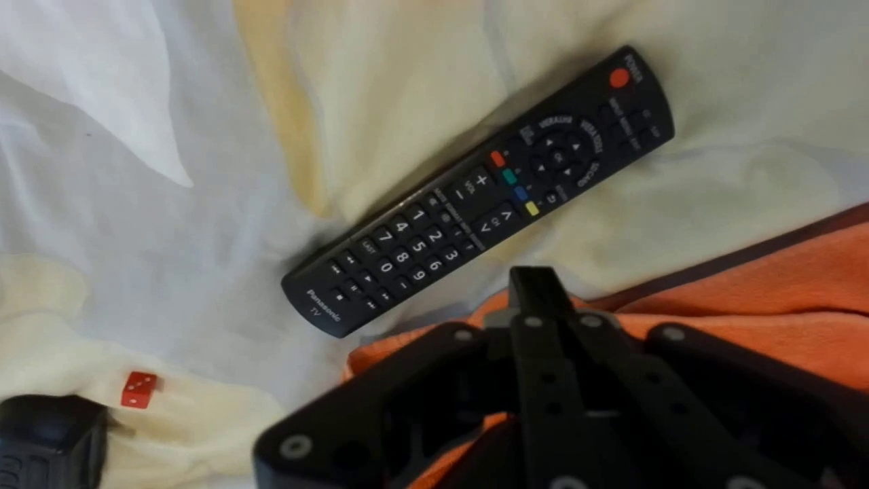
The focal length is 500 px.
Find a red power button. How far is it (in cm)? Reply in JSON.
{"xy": [618, 78], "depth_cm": 21.8}
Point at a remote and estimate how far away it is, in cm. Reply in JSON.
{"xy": [424, 204], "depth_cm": 24.5}
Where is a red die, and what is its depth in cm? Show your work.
Position in the image: (139, 389)
Endpoints: (131, 407), (145, 373)
Apparent size = √((145 − 131)² + (407 − 373)²) = 37 px
Physical size ≈ 2.1 cm
Distance from the camera = focal length × physical size / apparent size = 500 × 2.1 / 37 = 28.4 cm
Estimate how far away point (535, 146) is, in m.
0.231
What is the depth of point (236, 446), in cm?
34.0
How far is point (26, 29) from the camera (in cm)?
22.0
